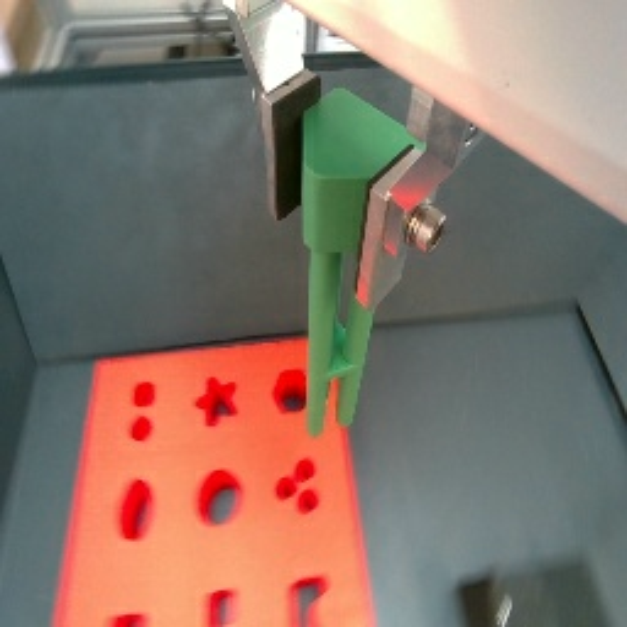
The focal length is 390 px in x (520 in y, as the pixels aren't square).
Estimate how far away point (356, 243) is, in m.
0.13
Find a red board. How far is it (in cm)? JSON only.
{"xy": [204, 495], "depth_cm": 33.9}
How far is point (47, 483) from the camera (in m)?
0.37
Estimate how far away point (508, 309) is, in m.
0.46
